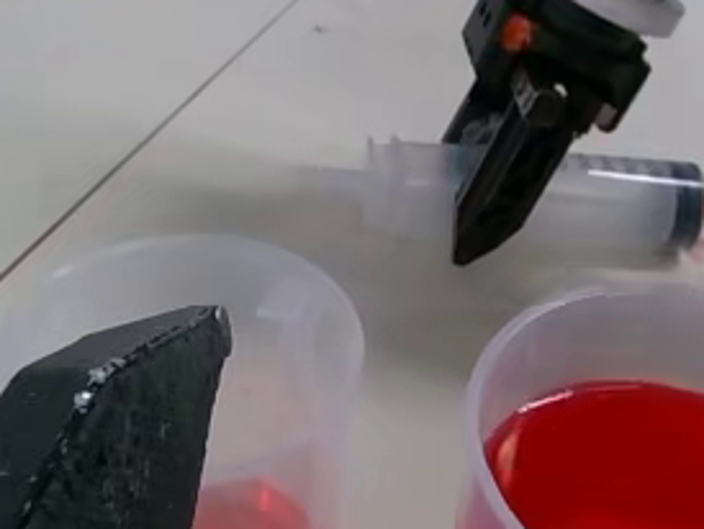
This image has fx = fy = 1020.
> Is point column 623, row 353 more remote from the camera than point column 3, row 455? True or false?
True.
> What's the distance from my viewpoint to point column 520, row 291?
About 375mm.
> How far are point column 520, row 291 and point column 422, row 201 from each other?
About 49mm.
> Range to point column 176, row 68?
About 501mm.
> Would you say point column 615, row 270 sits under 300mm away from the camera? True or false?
False.
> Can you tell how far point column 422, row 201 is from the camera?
About 375mm.
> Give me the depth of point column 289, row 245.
About 389mm.
